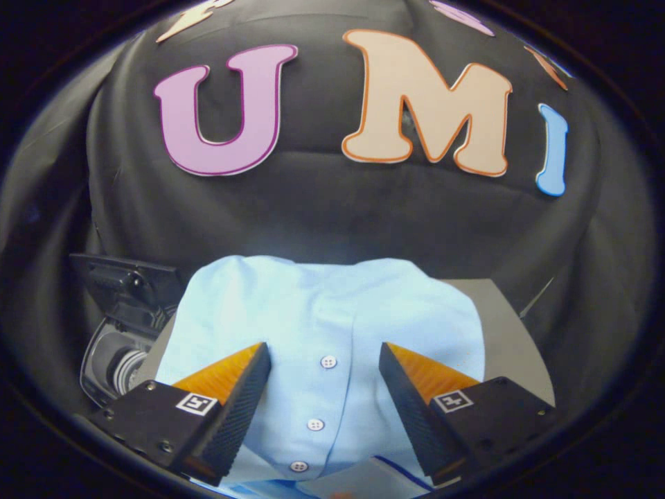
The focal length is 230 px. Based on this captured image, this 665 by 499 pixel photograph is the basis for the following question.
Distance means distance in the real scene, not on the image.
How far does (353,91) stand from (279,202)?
259 millimetres

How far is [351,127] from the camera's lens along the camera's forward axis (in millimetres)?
299

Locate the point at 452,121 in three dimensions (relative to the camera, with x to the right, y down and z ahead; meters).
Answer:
(0.183, -0.227, 0.258)

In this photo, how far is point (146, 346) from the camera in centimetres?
32.3

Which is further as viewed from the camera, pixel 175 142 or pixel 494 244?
pixel 494 244

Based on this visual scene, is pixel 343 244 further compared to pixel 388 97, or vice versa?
pixel 343 244

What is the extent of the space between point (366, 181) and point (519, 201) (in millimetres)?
330

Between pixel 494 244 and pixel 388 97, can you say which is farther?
pixel 494 244

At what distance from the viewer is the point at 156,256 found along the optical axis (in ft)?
1.619

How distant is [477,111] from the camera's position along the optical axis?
0.243 meters

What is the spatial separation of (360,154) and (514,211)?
34.3cm

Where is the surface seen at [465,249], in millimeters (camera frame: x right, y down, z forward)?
(277, -4, 418)

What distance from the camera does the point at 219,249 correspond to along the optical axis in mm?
475

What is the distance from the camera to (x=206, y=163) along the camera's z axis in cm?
36.2

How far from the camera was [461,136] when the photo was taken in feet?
0.905

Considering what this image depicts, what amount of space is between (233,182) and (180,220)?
186 millimetres

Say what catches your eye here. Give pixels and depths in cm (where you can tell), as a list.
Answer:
- washing machine (113, 360)
- grey table (504, 332): 16.4 cm
- light blue buttoned shirt (324, 311)

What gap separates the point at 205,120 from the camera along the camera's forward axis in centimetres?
30.7
